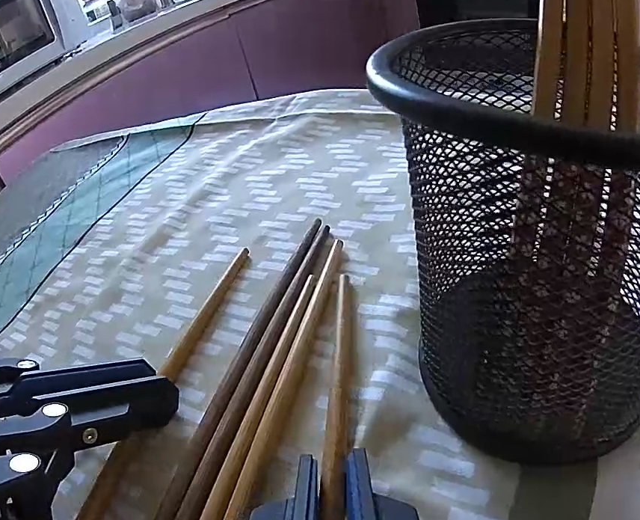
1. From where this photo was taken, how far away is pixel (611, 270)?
Maybe 6.9cm.
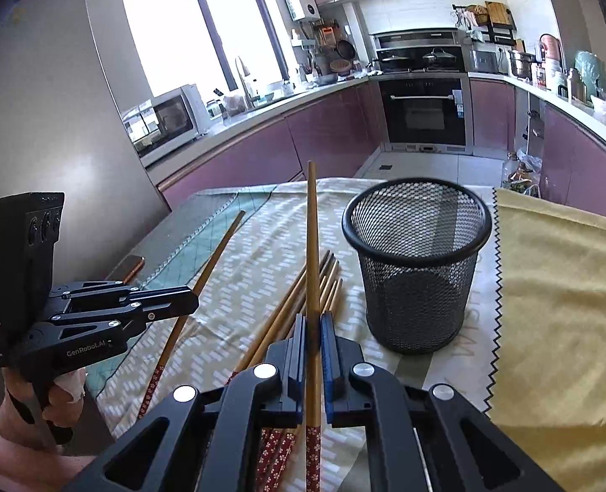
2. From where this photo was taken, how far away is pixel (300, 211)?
Maybe 36.6cm.
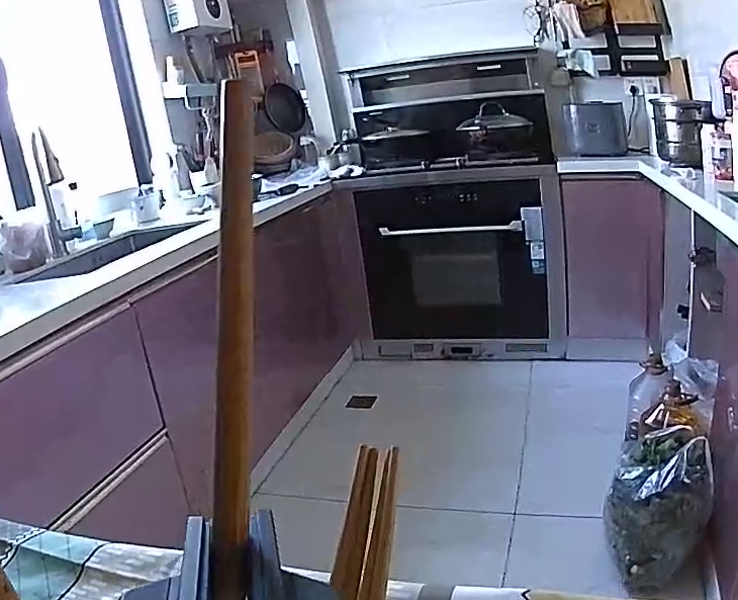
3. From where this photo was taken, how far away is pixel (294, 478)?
Maybe 187.9cm.
